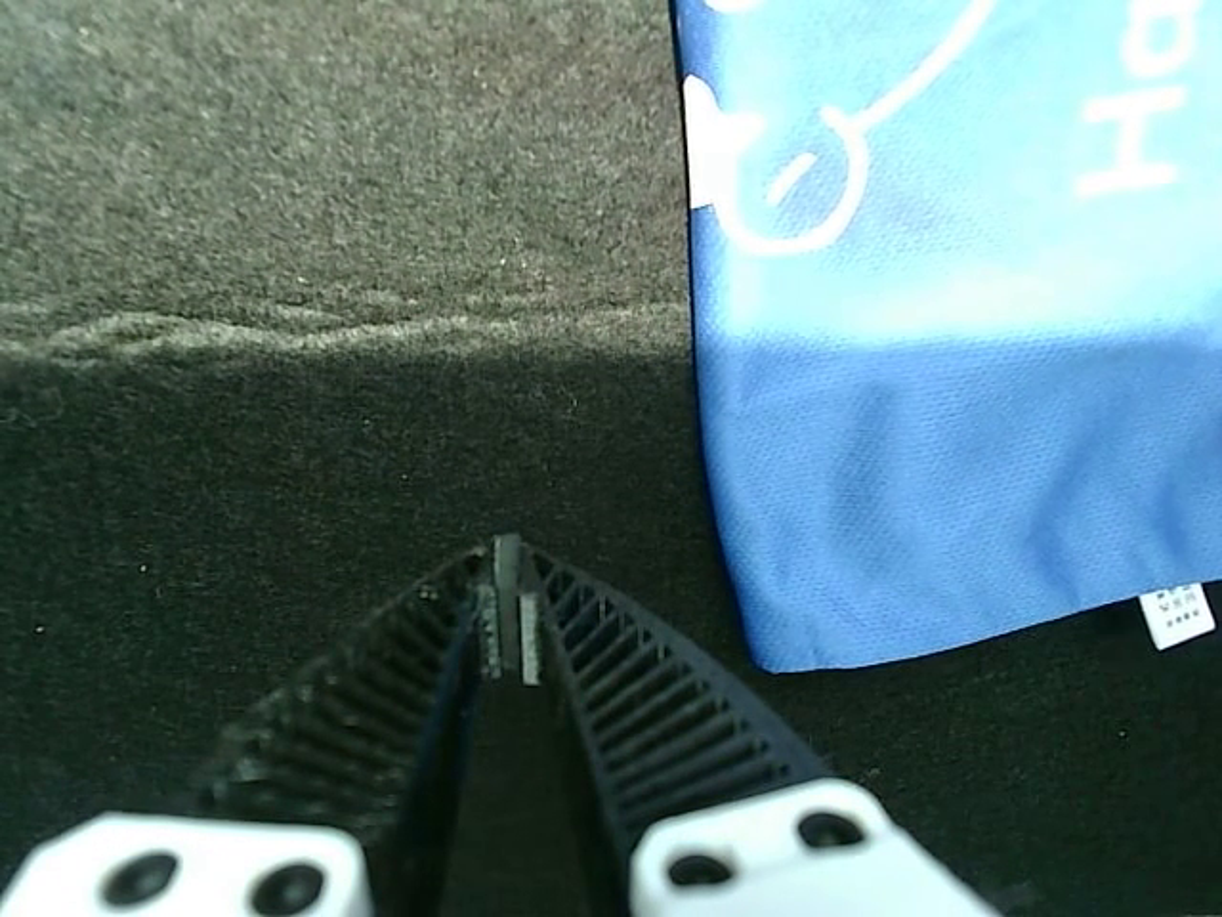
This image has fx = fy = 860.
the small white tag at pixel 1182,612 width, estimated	16 millimeters
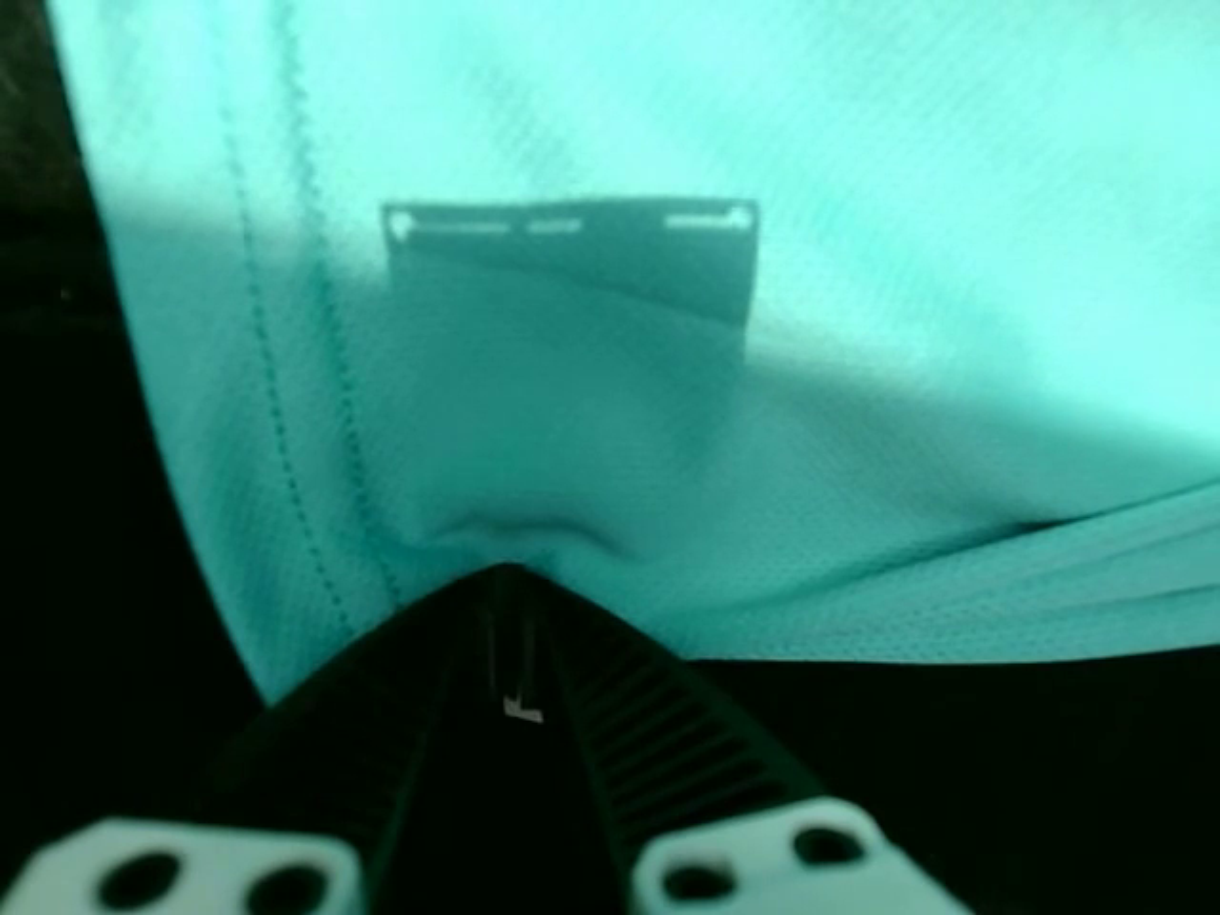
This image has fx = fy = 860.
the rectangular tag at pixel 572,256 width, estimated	47 millimeters
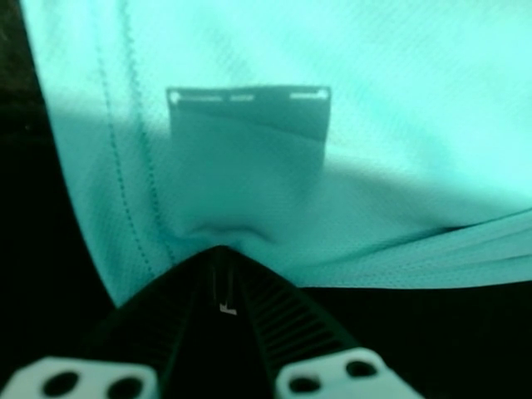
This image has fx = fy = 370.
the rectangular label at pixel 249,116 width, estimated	48 millimeters
